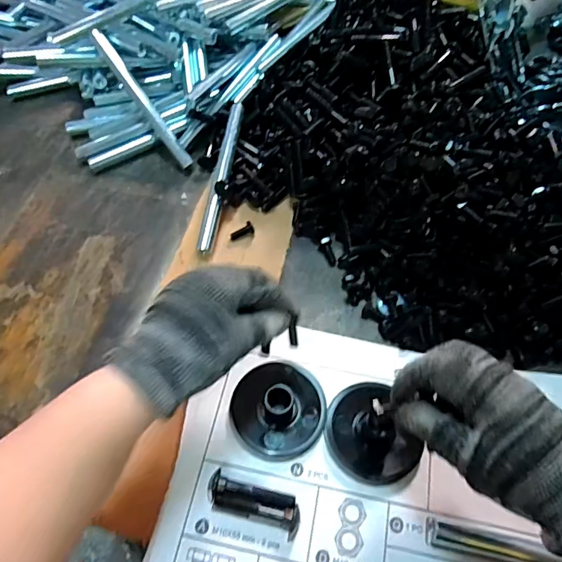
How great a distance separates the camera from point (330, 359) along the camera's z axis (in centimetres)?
36.9

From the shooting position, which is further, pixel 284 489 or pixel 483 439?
pixel 284 489

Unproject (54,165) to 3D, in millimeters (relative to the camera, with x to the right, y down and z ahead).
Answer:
(-253, -129, 513)

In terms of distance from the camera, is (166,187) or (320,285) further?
(166,187)

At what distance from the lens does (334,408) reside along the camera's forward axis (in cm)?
34.9

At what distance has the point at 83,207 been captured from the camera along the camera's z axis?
47.8 centimetres

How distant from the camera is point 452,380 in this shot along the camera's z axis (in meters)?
0.256

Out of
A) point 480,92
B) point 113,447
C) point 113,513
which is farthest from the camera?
point 480,92

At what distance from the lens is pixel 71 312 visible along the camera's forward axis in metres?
0.414

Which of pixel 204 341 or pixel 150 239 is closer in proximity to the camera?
pixel 204 341

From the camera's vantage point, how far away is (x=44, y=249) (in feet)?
1.478

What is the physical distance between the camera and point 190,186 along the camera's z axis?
0.495 meters

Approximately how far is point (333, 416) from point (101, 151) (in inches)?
14.85

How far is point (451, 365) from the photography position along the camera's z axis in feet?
0.854

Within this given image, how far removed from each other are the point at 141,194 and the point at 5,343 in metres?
0.195

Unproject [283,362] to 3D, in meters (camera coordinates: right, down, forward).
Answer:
(0.002, 0.065, 0.365)

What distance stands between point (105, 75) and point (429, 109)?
1.177ft

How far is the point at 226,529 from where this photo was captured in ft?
1.017

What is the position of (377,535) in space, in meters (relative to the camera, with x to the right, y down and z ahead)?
(0.065, 0.172, 0.309)

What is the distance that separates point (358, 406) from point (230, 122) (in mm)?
319

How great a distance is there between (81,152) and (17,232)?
11.1cm

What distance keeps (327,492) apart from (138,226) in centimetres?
30.7

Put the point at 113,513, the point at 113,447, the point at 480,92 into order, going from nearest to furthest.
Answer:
the point at 113,447
the point at 113,513
the point at 480,92
